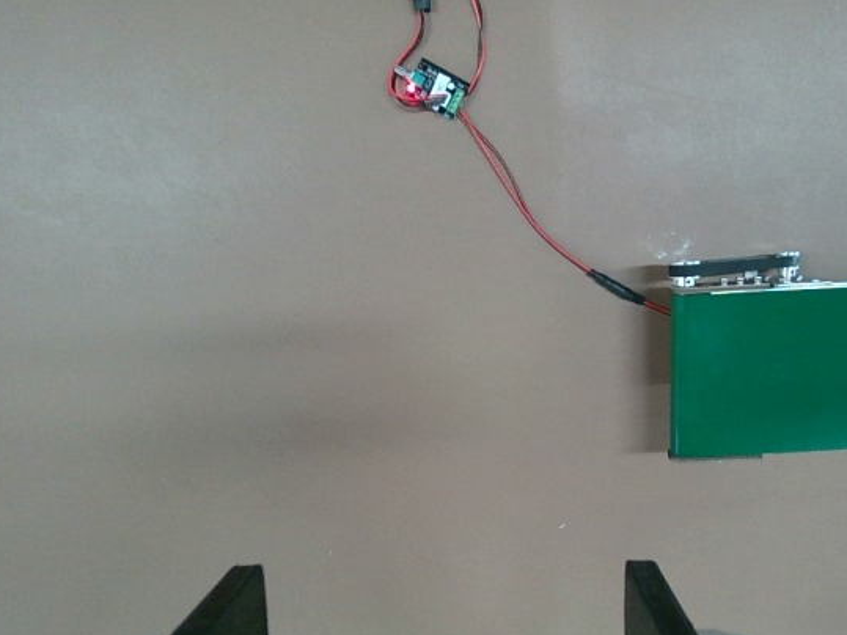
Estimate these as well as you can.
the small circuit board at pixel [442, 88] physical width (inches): 1.3
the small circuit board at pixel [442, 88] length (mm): 50
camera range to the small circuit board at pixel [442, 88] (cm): 53.8
